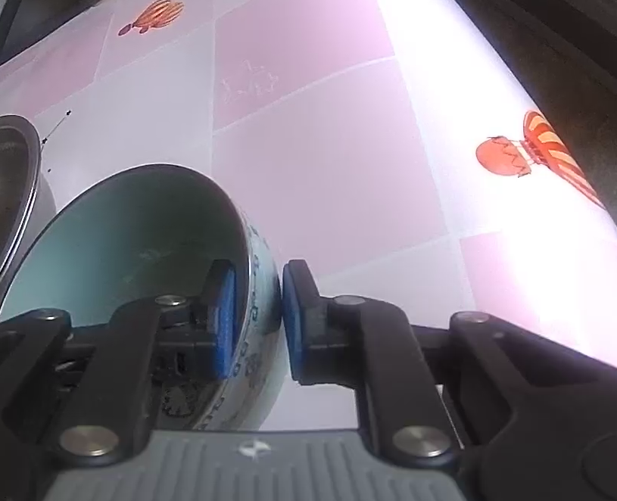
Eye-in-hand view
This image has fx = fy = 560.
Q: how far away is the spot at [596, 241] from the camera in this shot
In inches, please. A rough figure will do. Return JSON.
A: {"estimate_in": 8}
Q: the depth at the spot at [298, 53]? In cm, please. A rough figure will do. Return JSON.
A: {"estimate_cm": 27}
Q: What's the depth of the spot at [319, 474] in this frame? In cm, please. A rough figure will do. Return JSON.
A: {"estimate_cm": 6}
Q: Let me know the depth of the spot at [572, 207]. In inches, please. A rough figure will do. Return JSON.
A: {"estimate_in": 8}
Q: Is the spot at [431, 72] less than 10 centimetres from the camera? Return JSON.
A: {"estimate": false}
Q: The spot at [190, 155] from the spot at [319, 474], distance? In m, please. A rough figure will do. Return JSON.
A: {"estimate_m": 0.24}
